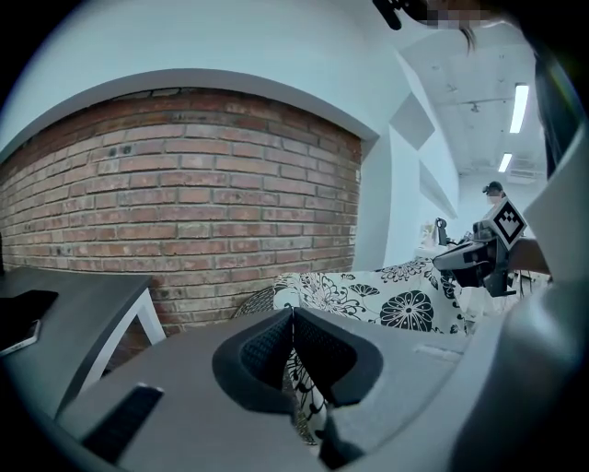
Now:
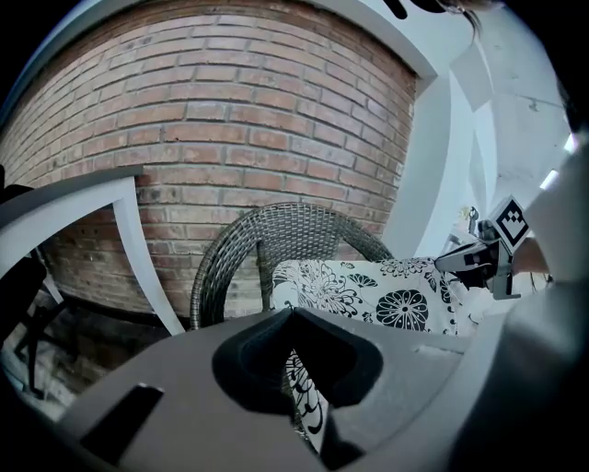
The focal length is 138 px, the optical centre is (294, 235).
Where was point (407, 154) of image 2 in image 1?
[358, 215]
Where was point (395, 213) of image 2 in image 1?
[357, 265]
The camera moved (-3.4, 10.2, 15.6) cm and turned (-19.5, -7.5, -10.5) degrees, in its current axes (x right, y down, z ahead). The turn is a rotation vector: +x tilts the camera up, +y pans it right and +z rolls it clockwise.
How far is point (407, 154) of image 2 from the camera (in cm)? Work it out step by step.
In image 1: (358, 215)
Lens distortion: too large to triangulate
Estimated depth ≈ 48.8 cm
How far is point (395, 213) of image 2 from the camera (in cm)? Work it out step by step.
In image 1: (357, 265)
Lens distortion: too large to triangulate
Estimated depth ≈ 58.2 cm
